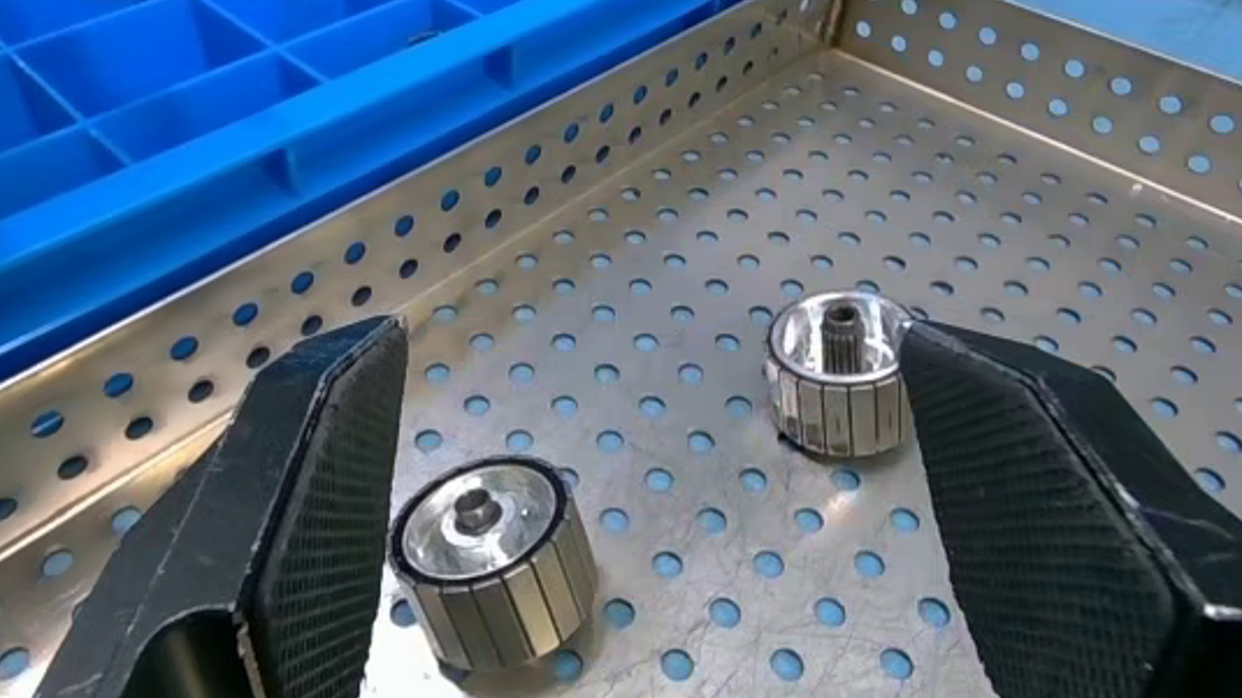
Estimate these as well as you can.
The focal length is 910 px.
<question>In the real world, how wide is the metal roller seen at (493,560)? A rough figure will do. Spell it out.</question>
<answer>three centimetres</answer>
